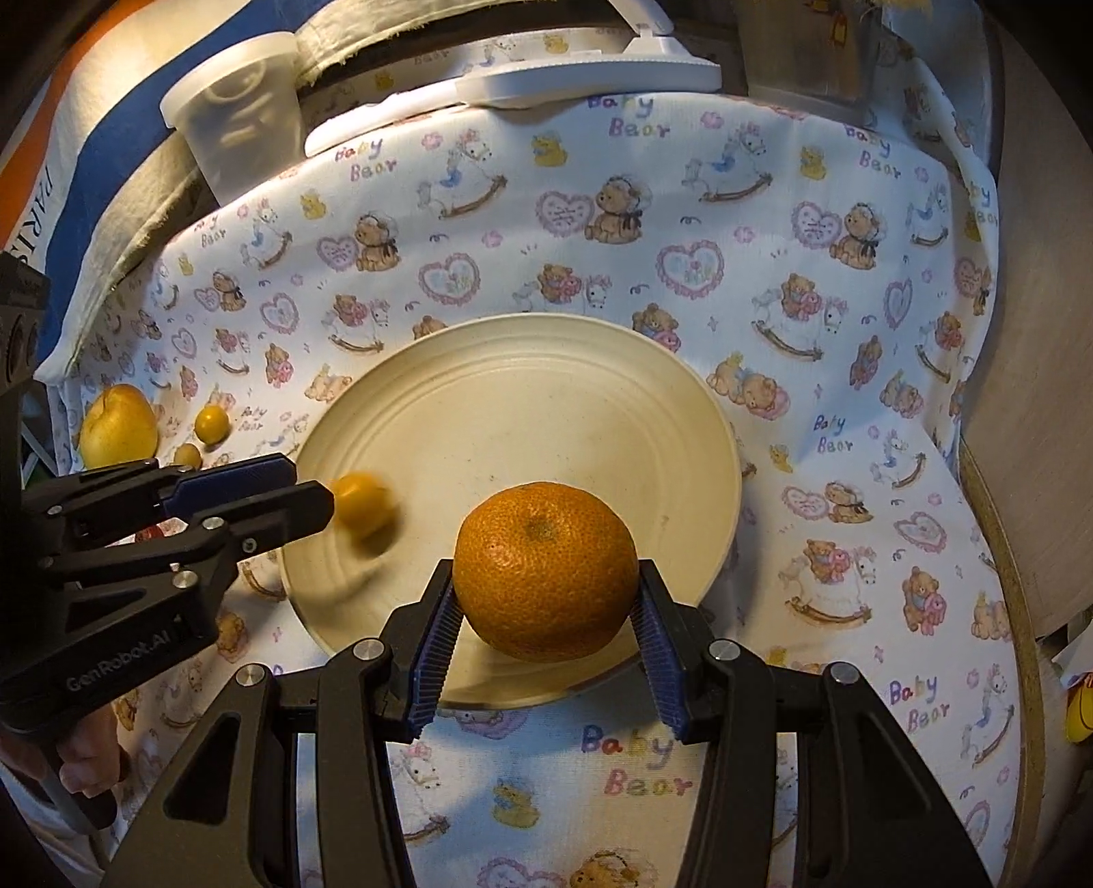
So how far away from us is the large orange @ (544,572) in this picture in centimetres? Just the number.
Answer:
9.1
Can the hand, opened 2cm, get around the large orange @ (544,572)?
Answer:
no
